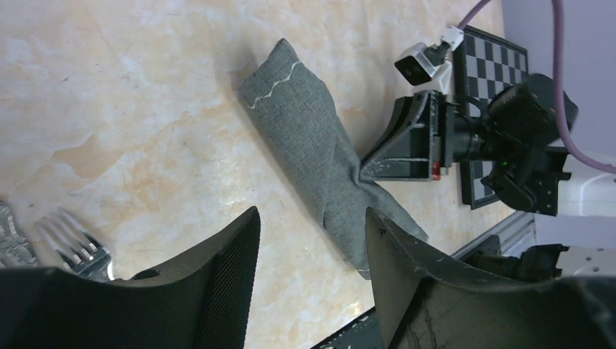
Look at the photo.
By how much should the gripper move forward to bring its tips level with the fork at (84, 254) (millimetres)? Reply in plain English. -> Approx. 20 mm.
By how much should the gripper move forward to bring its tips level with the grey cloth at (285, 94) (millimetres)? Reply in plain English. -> Approx. 162 mm.
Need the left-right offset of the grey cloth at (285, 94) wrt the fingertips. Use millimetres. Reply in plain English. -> 26 mm left, roughly.
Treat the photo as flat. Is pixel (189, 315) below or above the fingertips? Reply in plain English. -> In the photo, pixel (189, 315) is below the fingertips.
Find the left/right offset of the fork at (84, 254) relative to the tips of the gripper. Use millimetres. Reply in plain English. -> Looks like 167 mm left.
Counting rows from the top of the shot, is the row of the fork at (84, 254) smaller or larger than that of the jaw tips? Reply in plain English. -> The row number is larger for the fork at (84, 254).
